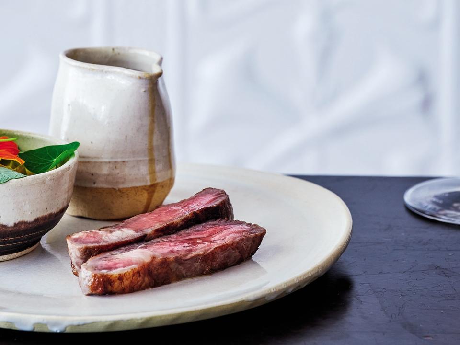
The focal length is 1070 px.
Depth to the ceramic jug, please. Tell me briefly.
=> Roughly 63.1 centimetres.
Is the sliced steak at (170,257) less than 100 centimetres away from where the picture was taken? (Y/N)
=> Y
Please compute the straight-line distance between the sliced steak at (170,257) and the surface at (98,238). Tell me briefly.
=> About 4.4 centimetres apart.
How long would a straight line from the ceramic jug at (115,129) to the surface at (122,153) be? Tell me briefly.
=> Somewhere around 1.5 centimetres.
What's the length of the vector from the surface at (14,215) to the surface at (458,249)? Tell me briefly.
=> approx 26.2 centimetres
Does the surface at (14,215) fall at a range of less than 30 centimetres from the camera? (Y/N)
=> N
What distance separates the surface at (458,249) from the camera? Answer in a sentence.
=> It's 62.7 centimetres away.
